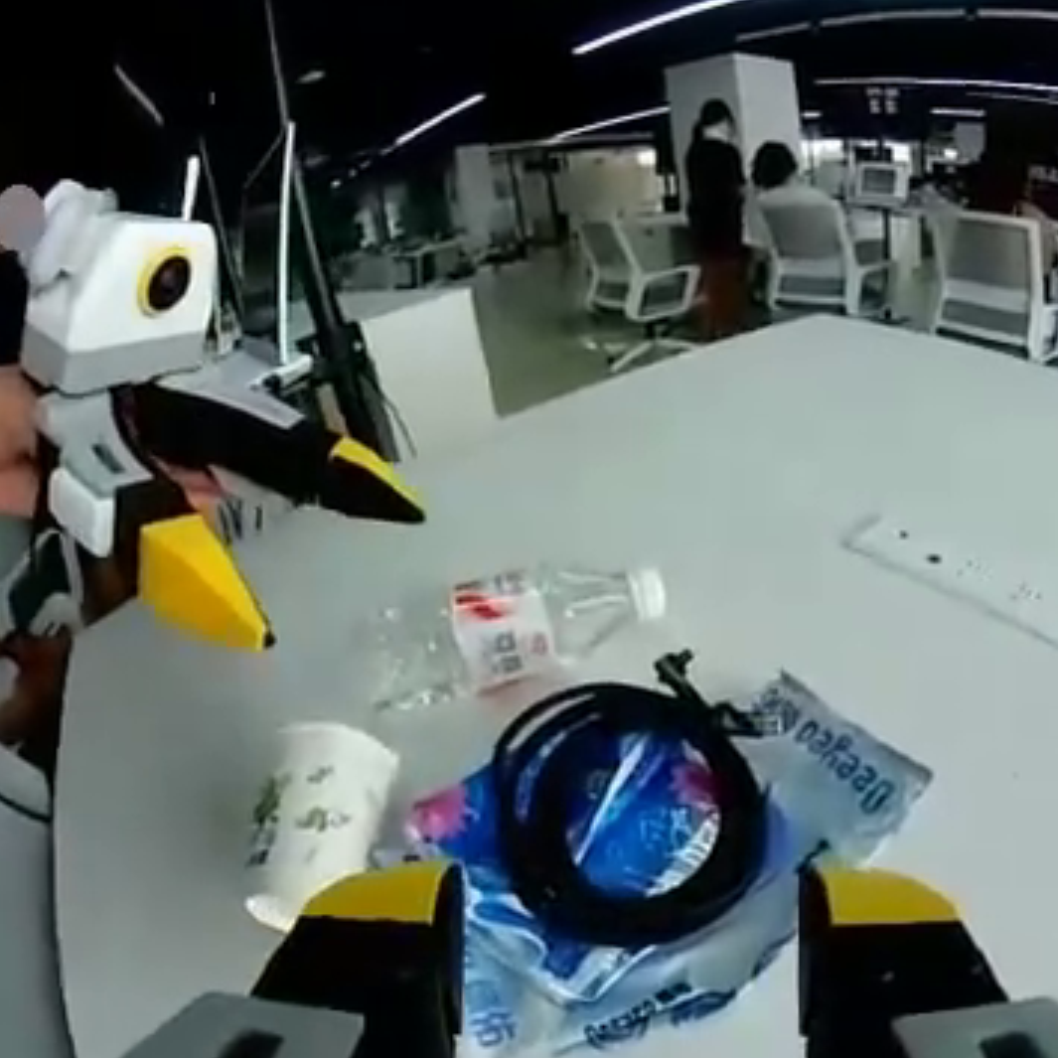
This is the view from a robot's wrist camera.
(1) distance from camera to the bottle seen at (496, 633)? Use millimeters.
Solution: 319
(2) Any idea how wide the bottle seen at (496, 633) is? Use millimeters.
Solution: 56
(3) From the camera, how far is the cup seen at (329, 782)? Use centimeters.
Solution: 23.1
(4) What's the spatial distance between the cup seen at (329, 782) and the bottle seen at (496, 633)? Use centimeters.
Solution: 11.9
